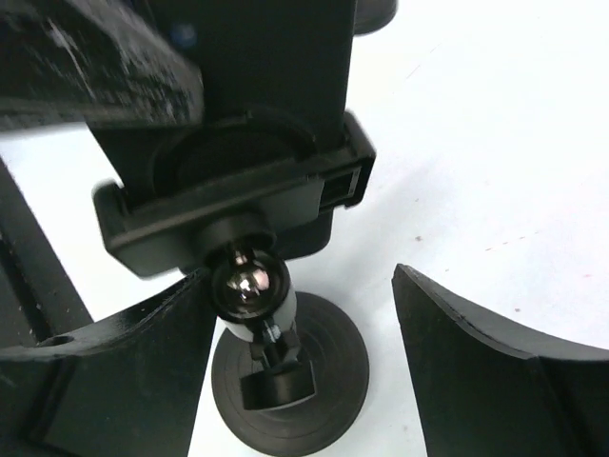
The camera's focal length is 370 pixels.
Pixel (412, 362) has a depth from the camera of 12.6 cm.
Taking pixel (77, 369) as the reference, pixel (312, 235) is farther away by 12.9 cm.
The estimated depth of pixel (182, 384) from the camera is 10.7 cm.
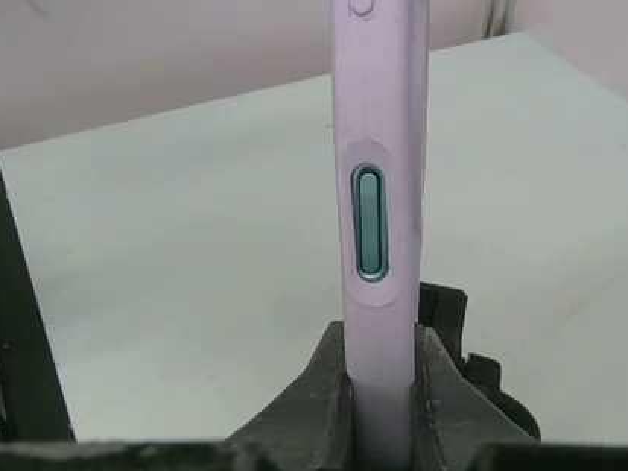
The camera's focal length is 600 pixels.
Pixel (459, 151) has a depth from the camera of 64.8 cm.
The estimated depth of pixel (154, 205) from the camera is 58.9 cm.
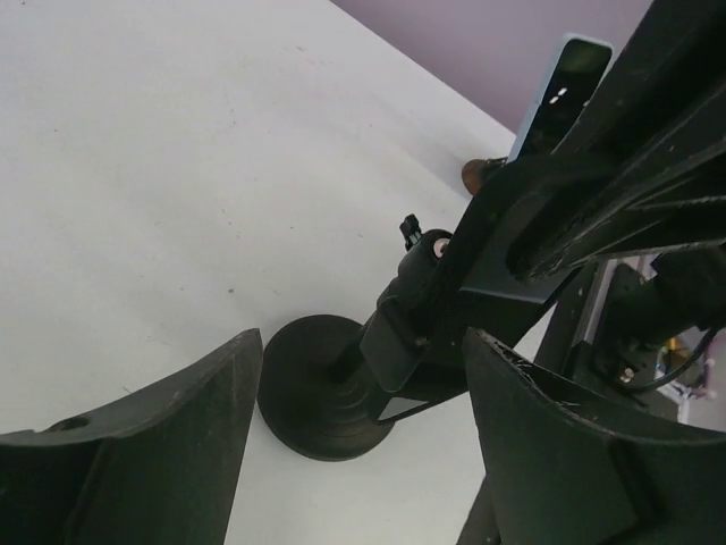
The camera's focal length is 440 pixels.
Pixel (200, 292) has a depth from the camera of 35.1 cm.
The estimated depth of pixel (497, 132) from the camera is 67.7 cm.
